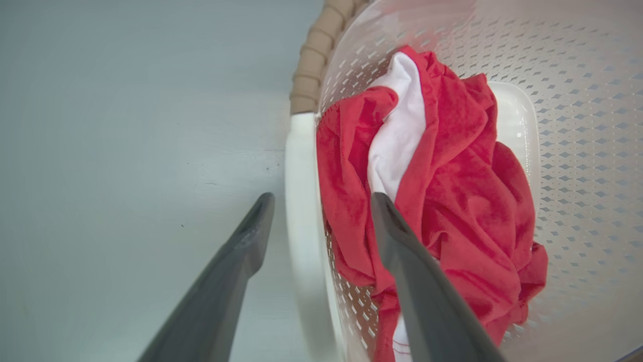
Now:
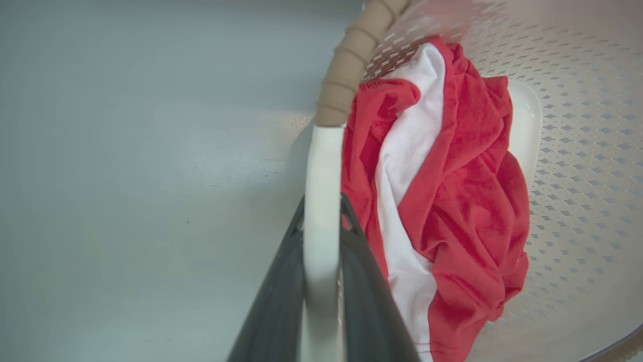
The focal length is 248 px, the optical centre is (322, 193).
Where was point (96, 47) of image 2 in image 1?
[114, 61]
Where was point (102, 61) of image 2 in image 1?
[119, 73]
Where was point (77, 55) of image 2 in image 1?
[96, 69]
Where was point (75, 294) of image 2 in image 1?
[91, 298]
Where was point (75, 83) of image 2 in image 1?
[95, 95]
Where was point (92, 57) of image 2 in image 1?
[110, 70]
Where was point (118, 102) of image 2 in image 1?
[134, 111]
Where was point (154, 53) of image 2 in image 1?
[167, 64]
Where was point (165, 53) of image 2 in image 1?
[178, 63]
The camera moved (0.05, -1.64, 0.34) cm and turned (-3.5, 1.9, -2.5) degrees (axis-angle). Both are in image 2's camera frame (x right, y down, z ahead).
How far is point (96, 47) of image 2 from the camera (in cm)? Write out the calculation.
Same point in image 1: (114, 61)
Lens distortion: too large to triangulate
Depth ≈ 17.7 cm
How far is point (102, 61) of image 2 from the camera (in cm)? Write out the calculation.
Same point in image 1: (119, 73)
Lens distortion: too large to triangulate
Depth ≈ 17.9 cm
